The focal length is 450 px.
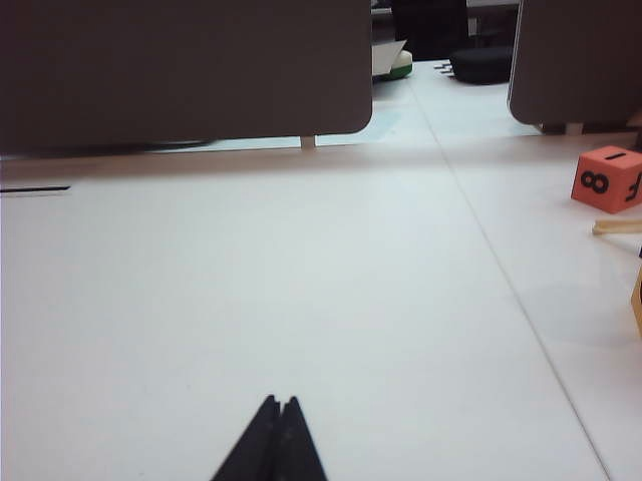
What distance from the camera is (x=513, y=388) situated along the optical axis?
285 millimetres

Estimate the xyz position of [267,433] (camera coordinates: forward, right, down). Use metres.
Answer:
(0.087, -0.011, 0.037)

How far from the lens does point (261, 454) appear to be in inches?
3.13

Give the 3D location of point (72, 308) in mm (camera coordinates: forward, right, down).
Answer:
(388, -215, 58)

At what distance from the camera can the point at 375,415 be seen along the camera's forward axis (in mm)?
273

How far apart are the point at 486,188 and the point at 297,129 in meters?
0.297

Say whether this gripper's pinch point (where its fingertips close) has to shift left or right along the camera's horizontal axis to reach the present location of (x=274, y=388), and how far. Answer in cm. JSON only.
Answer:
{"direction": "left", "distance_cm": 2.5}

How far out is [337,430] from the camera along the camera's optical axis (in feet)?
0.872

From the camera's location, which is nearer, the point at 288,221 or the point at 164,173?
the point at 288,221

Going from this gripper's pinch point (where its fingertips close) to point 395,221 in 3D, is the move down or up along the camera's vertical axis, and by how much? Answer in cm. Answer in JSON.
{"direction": "up", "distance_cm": 5.5}

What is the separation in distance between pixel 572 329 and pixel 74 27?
699 millimetres

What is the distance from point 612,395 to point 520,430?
0.066m

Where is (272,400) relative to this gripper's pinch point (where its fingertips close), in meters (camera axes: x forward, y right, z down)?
(0.187, -0.025, 0.063)

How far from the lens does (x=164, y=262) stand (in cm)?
44.5

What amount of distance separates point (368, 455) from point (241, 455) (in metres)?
0.192

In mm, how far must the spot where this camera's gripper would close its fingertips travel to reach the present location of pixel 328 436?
184

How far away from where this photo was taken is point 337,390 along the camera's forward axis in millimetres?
292

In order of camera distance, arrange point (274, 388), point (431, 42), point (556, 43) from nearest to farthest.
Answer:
point (274, 388) < point (556, 43) < point (431, 42)

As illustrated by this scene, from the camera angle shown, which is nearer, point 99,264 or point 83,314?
point 83,314

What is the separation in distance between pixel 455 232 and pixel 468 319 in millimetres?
134

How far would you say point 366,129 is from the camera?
2.582 feet

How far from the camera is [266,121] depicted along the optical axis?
68.9 centimetres

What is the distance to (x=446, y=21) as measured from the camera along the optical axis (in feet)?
7.842

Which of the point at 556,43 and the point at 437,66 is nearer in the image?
the point at 556,43

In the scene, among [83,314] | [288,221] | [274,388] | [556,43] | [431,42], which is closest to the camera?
[274,388]

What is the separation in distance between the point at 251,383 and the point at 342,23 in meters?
0.497

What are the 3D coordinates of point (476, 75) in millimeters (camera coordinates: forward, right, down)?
(1031, 338, -368)
